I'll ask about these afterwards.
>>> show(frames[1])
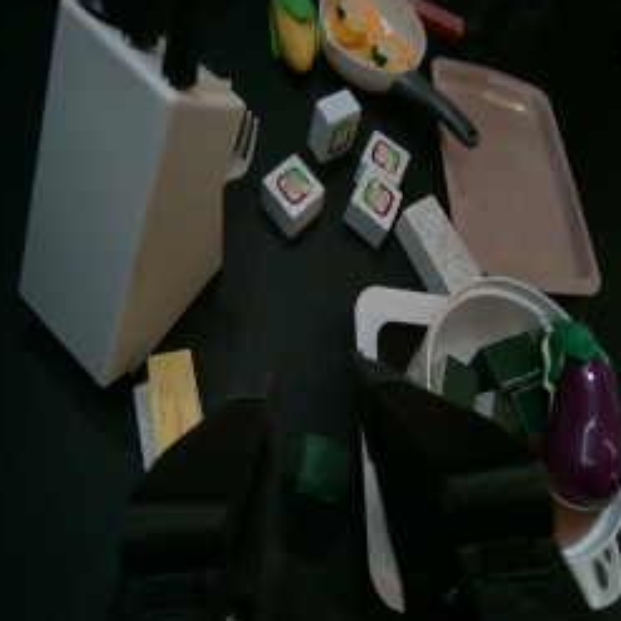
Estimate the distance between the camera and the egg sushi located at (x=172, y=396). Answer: 21.4 cm.
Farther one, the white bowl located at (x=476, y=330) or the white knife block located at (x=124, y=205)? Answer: The white bowl.
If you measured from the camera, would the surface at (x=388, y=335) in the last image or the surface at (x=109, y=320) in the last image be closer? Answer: The surface at (x=109, y=320) in the last image.
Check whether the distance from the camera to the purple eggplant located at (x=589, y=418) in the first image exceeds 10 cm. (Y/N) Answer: Y.
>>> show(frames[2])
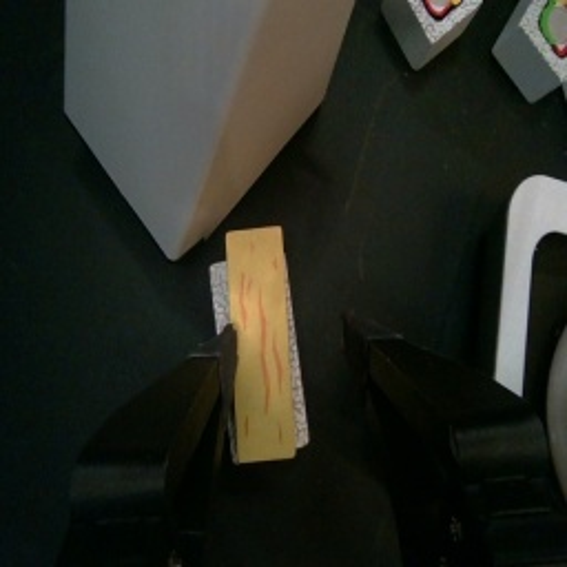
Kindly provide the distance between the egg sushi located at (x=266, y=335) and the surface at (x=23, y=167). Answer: 12.7 cm.
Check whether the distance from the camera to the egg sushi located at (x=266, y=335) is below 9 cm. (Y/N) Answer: N.
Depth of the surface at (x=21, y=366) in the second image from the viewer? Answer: 15.6 cm.
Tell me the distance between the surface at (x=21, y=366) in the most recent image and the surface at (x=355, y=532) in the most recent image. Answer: 16.9 cm.
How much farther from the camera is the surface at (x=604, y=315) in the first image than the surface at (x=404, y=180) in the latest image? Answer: 15.8 cm.
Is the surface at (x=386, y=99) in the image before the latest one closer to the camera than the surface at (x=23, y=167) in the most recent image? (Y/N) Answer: N.
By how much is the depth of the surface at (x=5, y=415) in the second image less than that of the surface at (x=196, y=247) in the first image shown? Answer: 7.8 cm.
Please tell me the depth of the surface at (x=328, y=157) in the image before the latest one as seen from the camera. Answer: 32.9 cm.
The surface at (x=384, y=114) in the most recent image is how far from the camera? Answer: 17.9 cm.
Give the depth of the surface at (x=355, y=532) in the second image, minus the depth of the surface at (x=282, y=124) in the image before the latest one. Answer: -16.5 cm.
